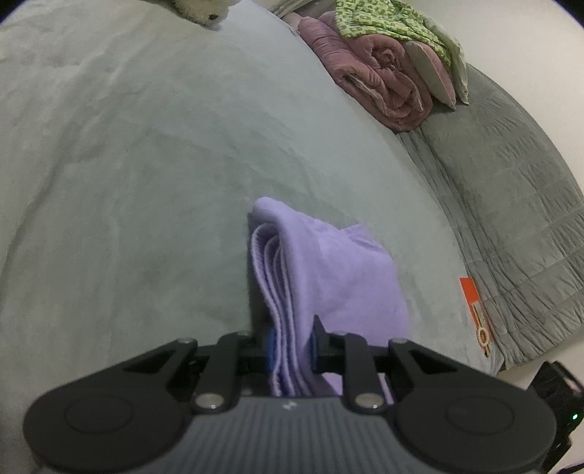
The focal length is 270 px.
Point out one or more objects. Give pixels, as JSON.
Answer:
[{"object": "green patterned blanket", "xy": [386, 22]}]

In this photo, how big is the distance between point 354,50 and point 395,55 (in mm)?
154

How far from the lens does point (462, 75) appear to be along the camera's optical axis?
793mm

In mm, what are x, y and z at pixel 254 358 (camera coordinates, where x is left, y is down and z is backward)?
(12, 35, -90)

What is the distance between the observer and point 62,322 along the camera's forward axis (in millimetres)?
74

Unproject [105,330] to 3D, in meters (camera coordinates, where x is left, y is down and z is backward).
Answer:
(0.073, 0.029, -0.087)

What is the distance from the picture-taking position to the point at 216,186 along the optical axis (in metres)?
0.169

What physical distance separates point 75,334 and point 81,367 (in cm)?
1.3

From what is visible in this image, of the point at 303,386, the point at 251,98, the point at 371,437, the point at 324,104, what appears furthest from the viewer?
the point at 324,104

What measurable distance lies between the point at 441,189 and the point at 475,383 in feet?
3.444

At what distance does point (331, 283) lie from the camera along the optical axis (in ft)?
0.585

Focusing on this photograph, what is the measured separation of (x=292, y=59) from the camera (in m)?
0.539

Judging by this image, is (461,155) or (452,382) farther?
(461,155)

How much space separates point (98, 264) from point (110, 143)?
2.95 inches

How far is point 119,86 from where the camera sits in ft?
0.455

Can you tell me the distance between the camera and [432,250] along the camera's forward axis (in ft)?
1.776

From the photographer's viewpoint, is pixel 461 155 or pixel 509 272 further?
pixel 461 155

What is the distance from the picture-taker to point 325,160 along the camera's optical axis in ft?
1.071
